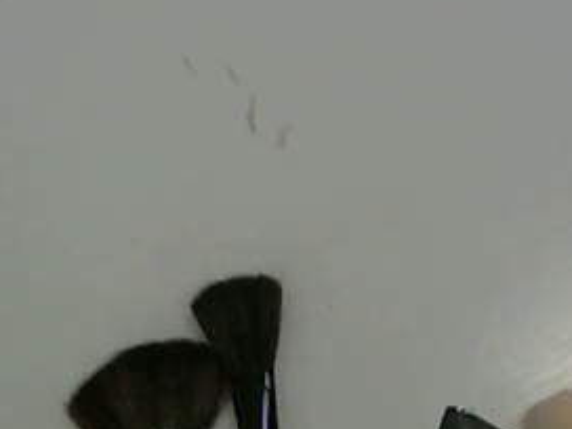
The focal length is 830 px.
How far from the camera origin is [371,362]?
32.5 centimetres

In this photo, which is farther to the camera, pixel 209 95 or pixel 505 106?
pixel 209 95

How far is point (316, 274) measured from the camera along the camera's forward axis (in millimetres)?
339

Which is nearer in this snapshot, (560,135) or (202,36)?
(560,135)

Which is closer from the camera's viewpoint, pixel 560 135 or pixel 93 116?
pixel 560 135

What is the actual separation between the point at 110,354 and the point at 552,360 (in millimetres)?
178

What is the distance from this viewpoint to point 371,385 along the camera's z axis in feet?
1.056

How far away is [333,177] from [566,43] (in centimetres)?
10.8

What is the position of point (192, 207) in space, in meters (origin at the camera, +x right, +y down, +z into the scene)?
(-0.041, -0.003, 0.358)

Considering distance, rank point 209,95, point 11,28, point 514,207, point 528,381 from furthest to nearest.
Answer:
point 11,28
point 209,95
point 514,207
point 528,381

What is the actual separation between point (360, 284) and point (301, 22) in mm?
121

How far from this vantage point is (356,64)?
0.364m

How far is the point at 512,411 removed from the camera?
12.20 inches

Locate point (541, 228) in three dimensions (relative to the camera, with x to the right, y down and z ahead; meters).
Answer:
(0.099, 0.006, 0.329)

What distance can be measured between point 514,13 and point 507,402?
16.0 cm

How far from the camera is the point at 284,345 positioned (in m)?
0.333

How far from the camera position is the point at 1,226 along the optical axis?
37.2cm

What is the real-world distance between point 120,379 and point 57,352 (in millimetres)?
33

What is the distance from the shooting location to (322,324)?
0.333 m

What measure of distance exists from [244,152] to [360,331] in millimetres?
93

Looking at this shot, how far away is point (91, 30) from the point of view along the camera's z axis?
393mm

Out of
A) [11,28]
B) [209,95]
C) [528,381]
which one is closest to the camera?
[528,381]

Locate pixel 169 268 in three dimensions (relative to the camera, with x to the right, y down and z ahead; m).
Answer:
(-0.050, 0.023, 0.351)
